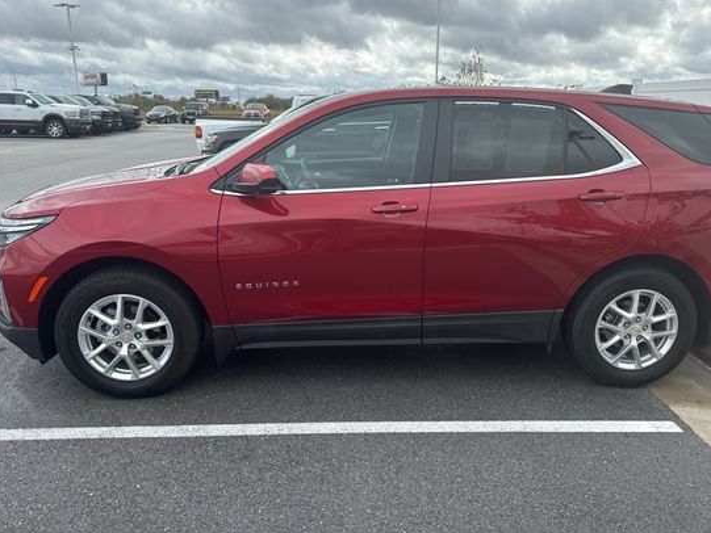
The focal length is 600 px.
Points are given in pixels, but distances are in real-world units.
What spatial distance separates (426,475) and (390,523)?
0.37 m

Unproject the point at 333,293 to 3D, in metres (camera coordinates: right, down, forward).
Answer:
(-0.12, 0.15, 3.40)

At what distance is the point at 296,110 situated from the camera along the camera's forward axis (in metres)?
3.86

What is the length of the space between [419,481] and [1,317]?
8.39 ft

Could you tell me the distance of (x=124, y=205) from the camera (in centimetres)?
334

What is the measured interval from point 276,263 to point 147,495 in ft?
4.28

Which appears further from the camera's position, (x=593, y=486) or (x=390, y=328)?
(x=390, y=328)

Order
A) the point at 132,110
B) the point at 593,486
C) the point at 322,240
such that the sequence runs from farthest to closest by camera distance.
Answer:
the point at 132,110
the point at 322,240
the point at 593,486

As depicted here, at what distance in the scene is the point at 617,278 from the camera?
346 cm

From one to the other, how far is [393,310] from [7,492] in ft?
6.72

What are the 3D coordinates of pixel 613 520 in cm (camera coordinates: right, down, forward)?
(109, 107, 250)

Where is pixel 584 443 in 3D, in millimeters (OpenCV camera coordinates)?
(1181, 912, 3071)

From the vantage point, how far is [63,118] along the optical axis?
25.7 metres

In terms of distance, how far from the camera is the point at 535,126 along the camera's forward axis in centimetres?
348

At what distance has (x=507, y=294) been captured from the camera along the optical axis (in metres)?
3.46

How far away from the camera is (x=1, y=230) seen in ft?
11.4

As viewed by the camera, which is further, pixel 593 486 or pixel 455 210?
pixel 455 210

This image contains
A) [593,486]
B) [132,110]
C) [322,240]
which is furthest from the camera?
[132,110]

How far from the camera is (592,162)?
3.44m

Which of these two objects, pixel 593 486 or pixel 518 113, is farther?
pixel 518 113

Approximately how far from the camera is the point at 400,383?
3.70 m

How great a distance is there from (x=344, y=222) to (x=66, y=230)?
4.99 ft

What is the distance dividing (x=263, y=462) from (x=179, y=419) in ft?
2.21
